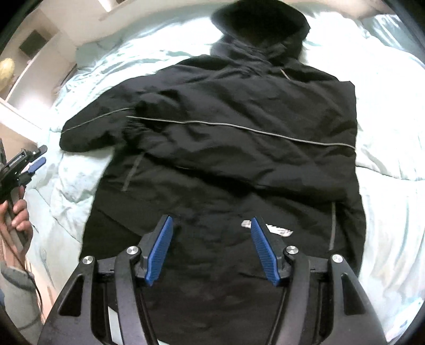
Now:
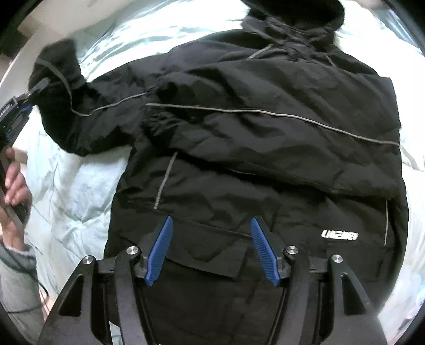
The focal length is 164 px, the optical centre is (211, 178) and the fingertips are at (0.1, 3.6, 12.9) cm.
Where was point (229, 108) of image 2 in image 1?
[180, 120]
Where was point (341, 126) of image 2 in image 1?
[276, 130]
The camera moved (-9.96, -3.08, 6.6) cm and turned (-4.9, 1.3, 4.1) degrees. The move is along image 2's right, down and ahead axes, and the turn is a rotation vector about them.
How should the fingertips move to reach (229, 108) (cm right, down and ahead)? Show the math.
Same point in image 1: (180, 120)
Lens distortion: small
Without the rotation = (180, 120) rotated by (4.9, -1.3, -4.1) degrees = (170, 106)
Shift in x = 170 - 229 = -59 px
Pixels from centre = 170 - 211 = -41 px
Depth = (focal length · move right - pixels from centre · move ahead) / shift = (164 · (-9.96) - (-41) · 6.6) / (-59) = (-1633.44 - (-270.6)) / (-59) = -1362.84 / (-59) = 23.1 cm
Right of the camera ≈ 2.8 cm
Down from the camera ≈ -10.5 cm
Offset = (right, down, depth) - fingertips = (2.8, -10.5, 23.1) - (0.1, 3.6, 12.9) = (2.7, -14.1, 10.2) cm
Would the fingertips close on that exact spot? no
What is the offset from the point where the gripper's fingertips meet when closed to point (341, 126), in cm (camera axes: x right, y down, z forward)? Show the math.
Same point in image 1: (276, 130)
Lens distortion: too large to triangulate
Depth ≈ 17.3 cm
Right of the camera ≈ 19.0 cm
Down from the camera ≈ -7.5 cm
Offset = (right, down, depth) - fingertips = (19.0, -7.5, 17.3) - (0.1, 3.6, 12.9) = (18.9, -11.1, 4.4) cm
Would the fingertips close on that exact spot? no
